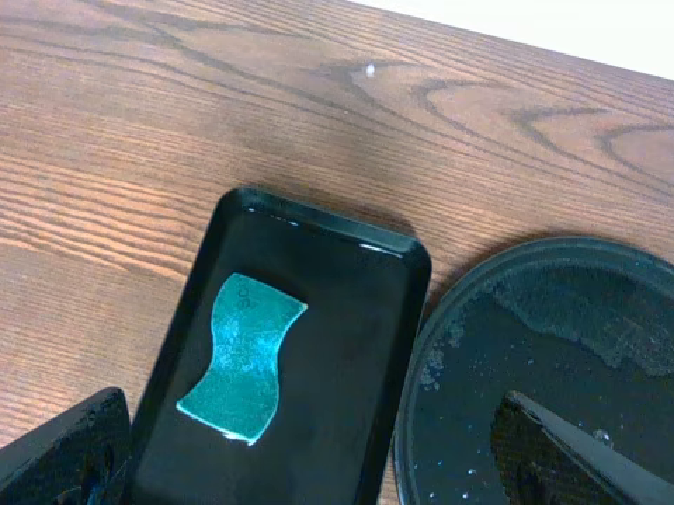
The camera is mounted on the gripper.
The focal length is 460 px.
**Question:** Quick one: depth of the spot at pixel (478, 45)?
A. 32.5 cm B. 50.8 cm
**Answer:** B

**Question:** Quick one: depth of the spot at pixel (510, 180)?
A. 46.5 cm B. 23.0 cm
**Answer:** A

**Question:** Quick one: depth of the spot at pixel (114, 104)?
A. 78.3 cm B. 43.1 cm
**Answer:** B

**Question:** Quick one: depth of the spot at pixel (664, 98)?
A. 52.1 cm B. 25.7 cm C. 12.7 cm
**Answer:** A

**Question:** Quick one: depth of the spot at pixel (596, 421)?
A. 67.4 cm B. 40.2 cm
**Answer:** B

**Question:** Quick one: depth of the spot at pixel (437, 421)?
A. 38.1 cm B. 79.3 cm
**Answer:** A

